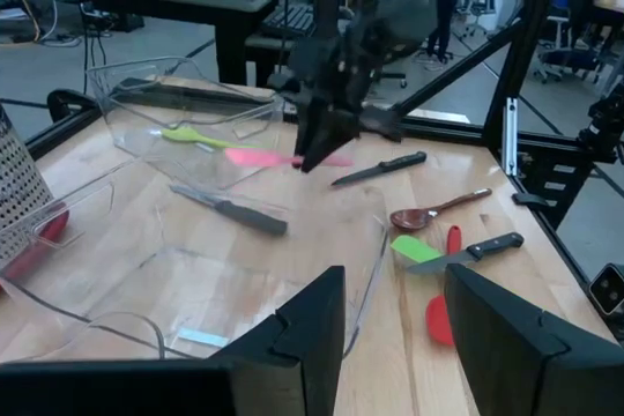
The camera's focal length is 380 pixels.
### The brown spoon @ (409, 220) lands on which side, left or right, if the image is flipped top-to-bottom?
right

### After a vertical cut through the gripper's center, which piece, right or left, should I keep to hold on to the brown spoon @ (409, 220)?
right

### Which side of the photo, bottom or top, should a crop start from so that the brown spoon @ (409, 220) disappears before the red spatula @ (440, 335)?
top

### If I widen the canvas only on the side where the red spatula @ (440, 335) lies relative to the gripper, do I extend the left or right edge?
right

